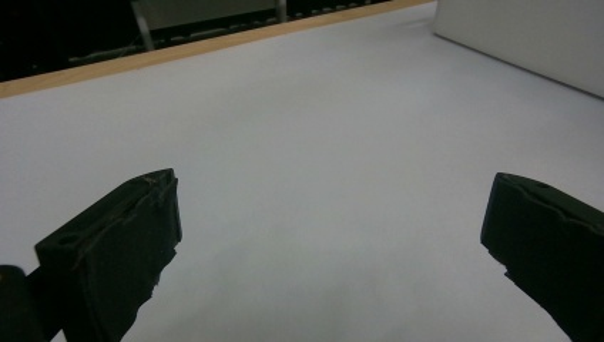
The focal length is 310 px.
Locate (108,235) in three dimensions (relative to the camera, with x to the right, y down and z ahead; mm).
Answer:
(-39, 13, 61)

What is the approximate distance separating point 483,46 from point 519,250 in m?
0.390

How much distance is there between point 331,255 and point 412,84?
0.232 meters

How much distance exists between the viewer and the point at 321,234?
0.630ft

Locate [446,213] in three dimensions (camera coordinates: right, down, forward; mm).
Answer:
(96, 28, 205)

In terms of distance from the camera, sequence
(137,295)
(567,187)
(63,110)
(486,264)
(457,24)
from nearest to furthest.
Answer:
(137,295) → (486,264) → (567,187) → (63,110) → (457,24)

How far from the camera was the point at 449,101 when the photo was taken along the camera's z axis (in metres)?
0.307

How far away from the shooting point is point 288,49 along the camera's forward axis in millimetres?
401

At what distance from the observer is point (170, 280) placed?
16.9 cm

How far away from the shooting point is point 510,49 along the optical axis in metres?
0.357

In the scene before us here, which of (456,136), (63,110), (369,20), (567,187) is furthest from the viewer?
(369,20)

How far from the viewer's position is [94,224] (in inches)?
2.45

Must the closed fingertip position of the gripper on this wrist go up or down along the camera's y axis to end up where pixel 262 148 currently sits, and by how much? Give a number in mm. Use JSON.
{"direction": "up", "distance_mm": 26}

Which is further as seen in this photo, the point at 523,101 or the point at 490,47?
the point at 490,47

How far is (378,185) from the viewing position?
222 mm

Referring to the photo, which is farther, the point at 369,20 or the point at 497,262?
the point at 369,20

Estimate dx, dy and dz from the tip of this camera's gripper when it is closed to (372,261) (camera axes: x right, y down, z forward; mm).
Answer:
(31, 45, 65)

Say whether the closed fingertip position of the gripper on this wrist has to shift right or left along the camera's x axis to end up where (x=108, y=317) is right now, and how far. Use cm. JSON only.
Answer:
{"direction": "left", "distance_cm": 4.9}

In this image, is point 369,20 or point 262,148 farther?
point 369,20

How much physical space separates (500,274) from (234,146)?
0.202 m

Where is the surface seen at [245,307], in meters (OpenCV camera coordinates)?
(-0.029, 0.070, 0.159)

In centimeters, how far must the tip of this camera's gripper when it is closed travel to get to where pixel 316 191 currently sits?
10.5

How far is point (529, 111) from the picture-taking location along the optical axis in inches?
11.61

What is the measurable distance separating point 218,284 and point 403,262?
4.13 inches

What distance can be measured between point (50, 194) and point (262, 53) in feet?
0.897

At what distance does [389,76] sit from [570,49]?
17.8 cm

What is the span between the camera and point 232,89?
324 millimetres
